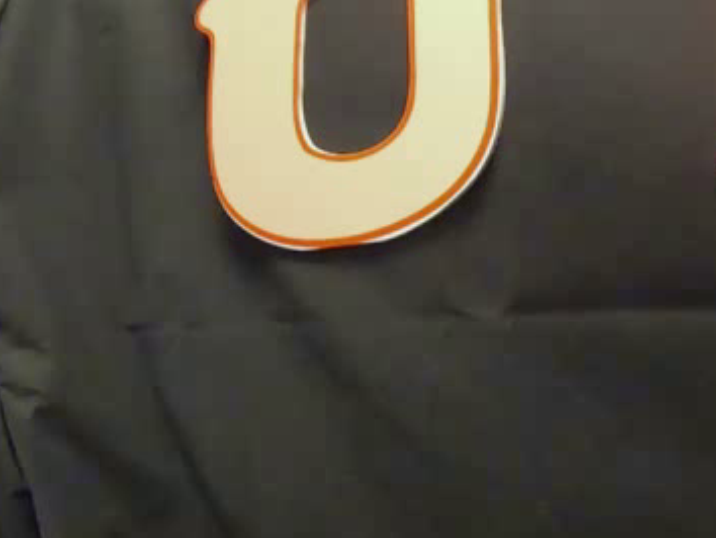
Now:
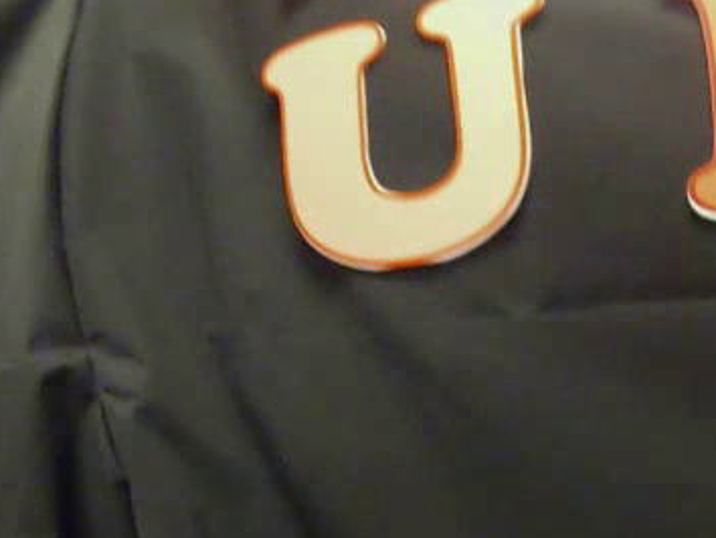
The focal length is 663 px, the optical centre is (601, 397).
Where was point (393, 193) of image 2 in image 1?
[329, 153]
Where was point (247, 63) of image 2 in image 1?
[186, 5]
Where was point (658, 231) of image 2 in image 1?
[673, 214]
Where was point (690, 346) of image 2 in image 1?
[709, 372]
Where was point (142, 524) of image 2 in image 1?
out of view
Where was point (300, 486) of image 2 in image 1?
[225, 509]
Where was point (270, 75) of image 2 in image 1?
[203, 15]
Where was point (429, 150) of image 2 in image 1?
[376, 100]
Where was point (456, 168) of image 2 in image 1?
[405, 121]
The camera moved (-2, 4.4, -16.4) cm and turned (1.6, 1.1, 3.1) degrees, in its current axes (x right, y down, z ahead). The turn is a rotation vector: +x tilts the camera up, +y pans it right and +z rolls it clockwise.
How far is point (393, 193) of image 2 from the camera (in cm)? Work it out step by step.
In image 1: (329, 153)
Lens distortion: too large to triangulate
Depth ≈ 61.2 cm
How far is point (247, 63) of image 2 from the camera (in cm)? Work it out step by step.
In image 1: (186, 5)
Lens distortion: too large to triangulate
Depth ≈ 60.8 cm
